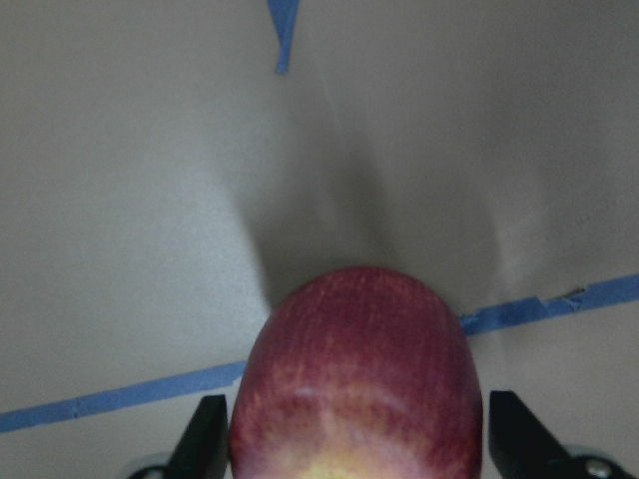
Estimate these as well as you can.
Measured from the camera, the surface at (528, 157) is 14.2cm away.
The segment joining the surface at (107, 455) and the surface at (148, 316) has a length of 7.9cm.
The surface at (107, 455) lies at roughly 20.7cm from the camera.
The camera sees the surface at (257, 384) at a depth of 12.2cm.
The range from the camera to the surface at (427, 334) is 12.5cm.
Along the camera's viewing axis, the surface at (219, 416) is 13.6cm out.
Between the surface at (148, 316) and the surface at (20, 123), the one that lies farther from the camera is the surface at (148, 316).
